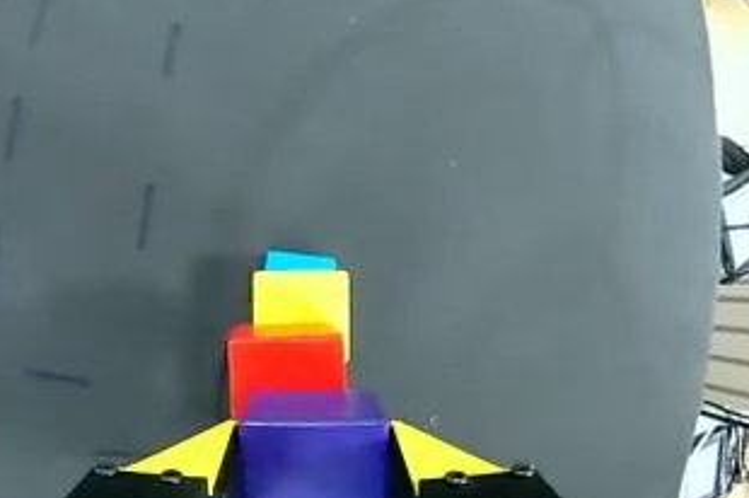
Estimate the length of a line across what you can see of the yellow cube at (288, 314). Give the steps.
Physical span ≈ 3.1 cm
Edge pixels: (252, 314), (349, 314)
Apparent span = 349 − 252 = 97 px
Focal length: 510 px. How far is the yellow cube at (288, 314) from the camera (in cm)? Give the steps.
Depth = focal length × physical span / apparent span = 510 × 3.1 / 97 = 16.3 cm
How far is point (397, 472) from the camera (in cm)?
9.1
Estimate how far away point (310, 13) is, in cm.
26.0
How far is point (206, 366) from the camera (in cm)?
24.3
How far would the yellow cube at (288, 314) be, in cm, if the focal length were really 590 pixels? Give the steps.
Depth = focal length × physical span / apparent span = 590 × 3.1 / 97 = 18.9 cm
